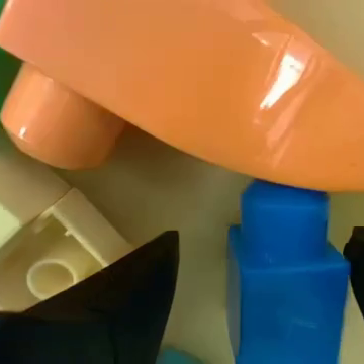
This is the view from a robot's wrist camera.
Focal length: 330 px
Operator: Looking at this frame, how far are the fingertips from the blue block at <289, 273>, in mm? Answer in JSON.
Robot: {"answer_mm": 24}
